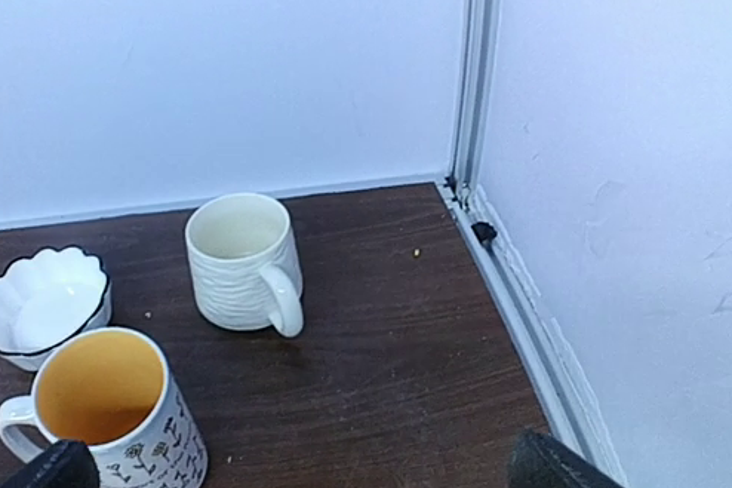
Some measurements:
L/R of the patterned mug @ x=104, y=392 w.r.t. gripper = left
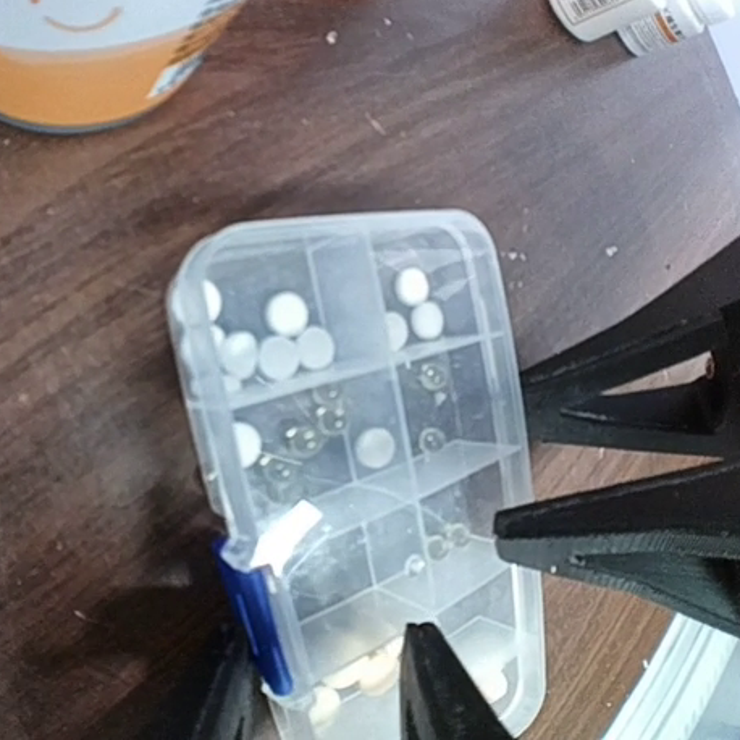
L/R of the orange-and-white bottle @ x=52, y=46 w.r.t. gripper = left
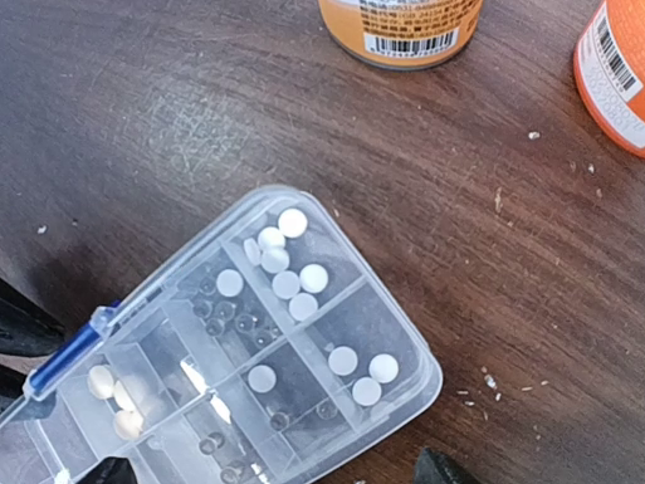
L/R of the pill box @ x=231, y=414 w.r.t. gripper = left
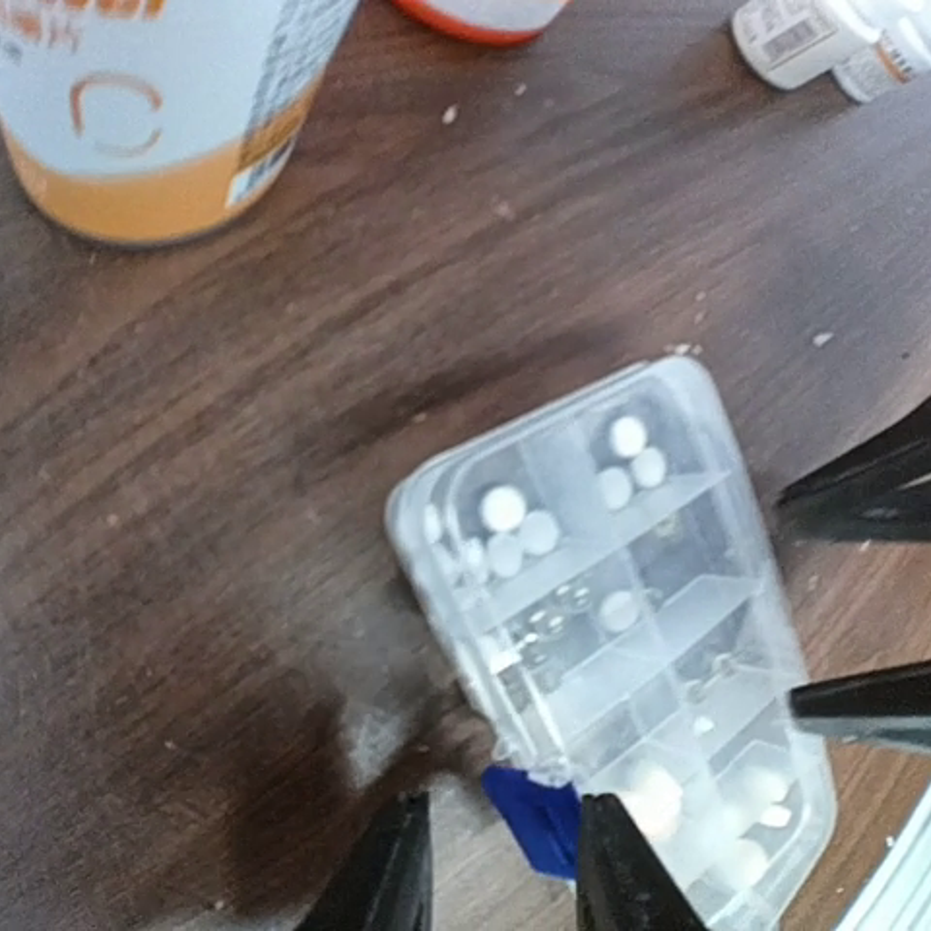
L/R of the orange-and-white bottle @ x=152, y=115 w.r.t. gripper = left
